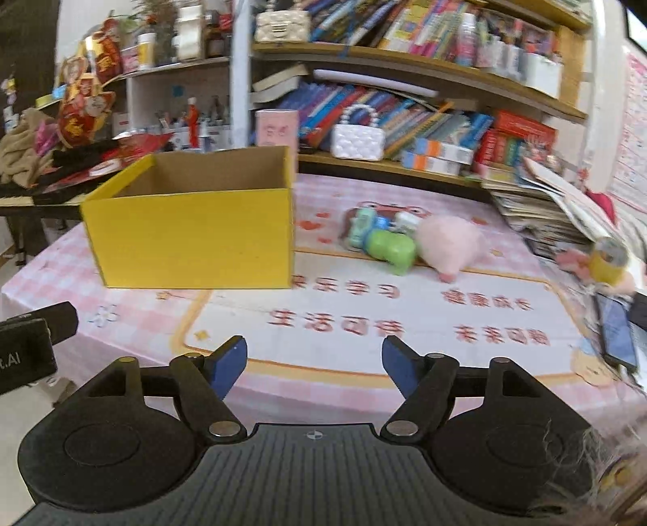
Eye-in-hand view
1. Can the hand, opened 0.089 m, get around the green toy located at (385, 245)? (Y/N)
Y
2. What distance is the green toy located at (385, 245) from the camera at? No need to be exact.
0.37 m
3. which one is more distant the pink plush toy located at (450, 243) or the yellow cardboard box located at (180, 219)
the pink plush toy
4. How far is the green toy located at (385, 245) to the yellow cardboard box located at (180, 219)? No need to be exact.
0.24 m
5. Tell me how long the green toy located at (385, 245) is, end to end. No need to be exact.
0.07 m
